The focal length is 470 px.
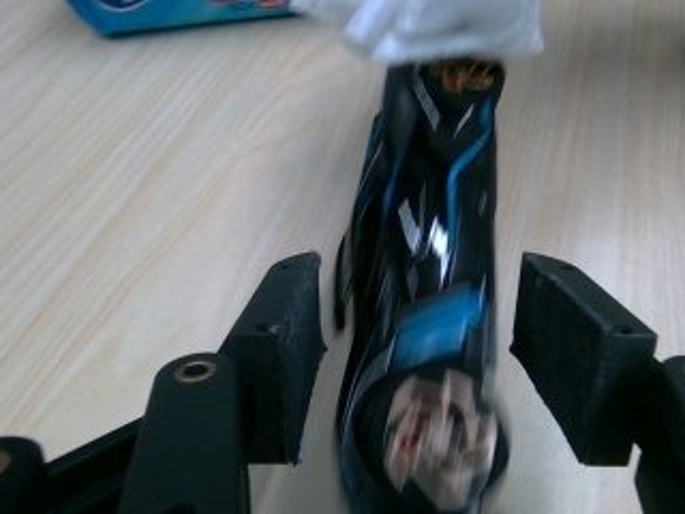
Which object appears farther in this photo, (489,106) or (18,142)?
(18,142)

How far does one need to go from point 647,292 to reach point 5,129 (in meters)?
0.274

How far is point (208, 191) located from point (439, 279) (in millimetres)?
129

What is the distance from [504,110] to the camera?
0.197 meters

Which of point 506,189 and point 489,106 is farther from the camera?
point 506,189

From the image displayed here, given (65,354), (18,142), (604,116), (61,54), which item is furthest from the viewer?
(61,54)

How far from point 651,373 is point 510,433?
0.072m

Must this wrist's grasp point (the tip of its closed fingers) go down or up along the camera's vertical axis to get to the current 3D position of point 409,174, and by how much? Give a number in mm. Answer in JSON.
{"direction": "up", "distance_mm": 25}

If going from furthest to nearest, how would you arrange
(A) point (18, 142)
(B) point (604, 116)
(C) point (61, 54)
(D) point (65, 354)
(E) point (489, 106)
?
1. (C) point (61, 54)
2. (A) point (18, 142)
3. (B) point (604, 116)
4. (D) point (65, 354)
5. (E) point (489, 106)

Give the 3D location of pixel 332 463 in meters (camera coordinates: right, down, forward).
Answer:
(-0.002, 0.058, 0.130)

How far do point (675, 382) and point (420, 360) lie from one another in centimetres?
3.7

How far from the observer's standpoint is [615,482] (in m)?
0.115

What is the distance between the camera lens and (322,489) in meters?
0.127

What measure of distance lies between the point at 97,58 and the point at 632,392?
0.897 ft

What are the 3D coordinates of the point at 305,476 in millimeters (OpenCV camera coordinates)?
(-10, 61, 129)

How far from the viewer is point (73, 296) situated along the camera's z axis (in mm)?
170

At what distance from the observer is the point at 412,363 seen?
0.257ft

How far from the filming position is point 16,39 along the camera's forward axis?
0.858 ft

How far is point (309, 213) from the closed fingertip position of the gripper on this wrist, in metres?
0.077

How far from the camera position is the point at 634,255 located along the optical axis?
15.3cm

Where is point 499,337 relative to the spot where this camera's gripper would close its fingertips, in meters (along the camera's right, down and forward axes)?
(0.029, 0.017, 0.025)

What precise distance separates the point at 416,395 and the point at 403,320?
0.014 metres

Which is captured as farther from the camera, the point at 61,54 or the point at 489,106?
the point at 61,54

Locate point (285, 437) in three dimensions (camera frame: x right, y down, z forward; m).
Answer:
(-0.009, 0.028, 0.073)

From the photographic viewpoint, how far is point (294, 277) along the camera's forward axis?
0.089 m

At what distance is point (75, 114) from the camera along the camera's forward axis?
0.223 m

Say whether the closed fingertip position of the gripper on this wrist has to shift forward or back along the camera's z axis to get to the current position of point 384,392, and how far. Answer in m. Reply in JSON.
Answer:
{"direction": "back", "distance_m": 0.035}
